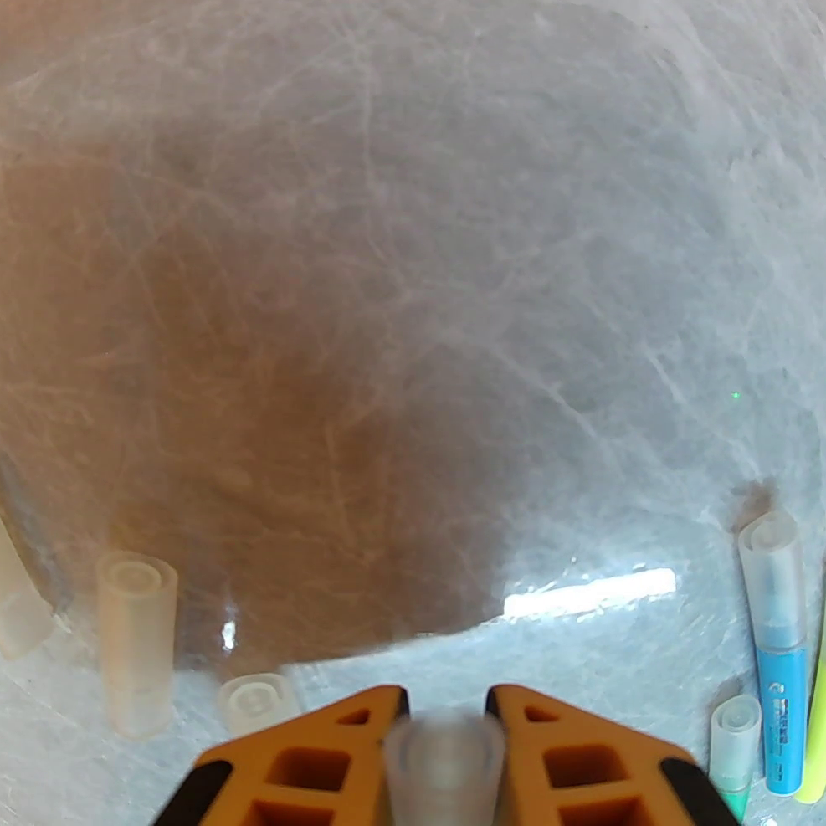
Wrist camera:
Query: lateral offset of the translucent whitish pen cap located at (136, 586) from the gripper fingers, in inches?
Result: left by 1.8
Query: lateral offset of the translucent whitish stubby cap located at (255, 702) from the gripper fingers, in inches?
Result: left by 1.2
